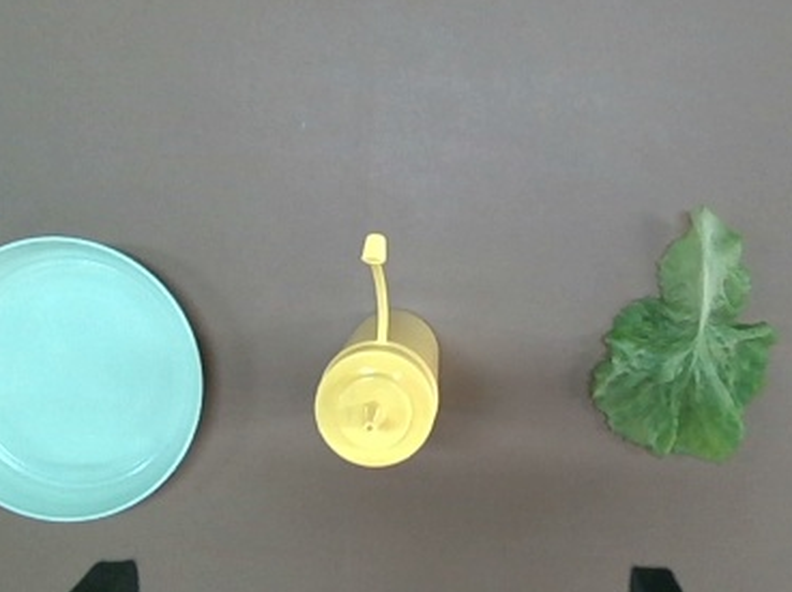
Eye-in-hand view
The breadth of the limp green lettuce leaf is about 4.2 inches.
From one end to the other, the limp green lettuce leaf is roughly 6.4 inches.
